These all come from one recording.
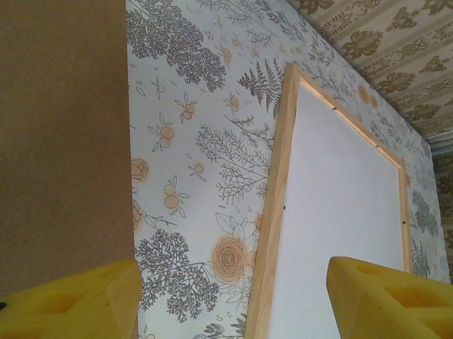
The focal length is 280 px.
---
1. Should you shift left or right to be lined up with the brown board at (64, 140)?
The brown board at (64, 140)? left.
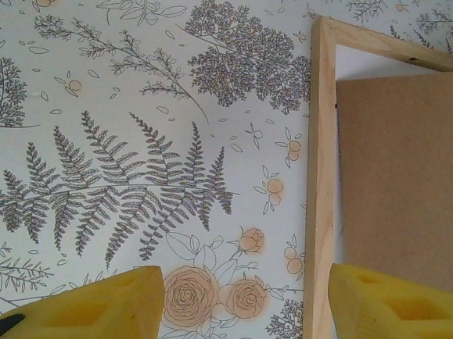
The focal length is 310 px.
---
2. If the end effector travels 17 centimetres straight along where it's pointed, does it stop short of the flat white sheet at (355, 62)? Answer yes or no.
Yes.
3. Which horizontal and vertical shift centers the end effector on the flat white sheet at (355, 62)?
About 10.2 centimetres to the right and 3.8 centimetres up.
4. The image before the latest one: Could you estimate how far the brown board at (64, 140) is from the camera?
The depth is 18.9 centimetres.
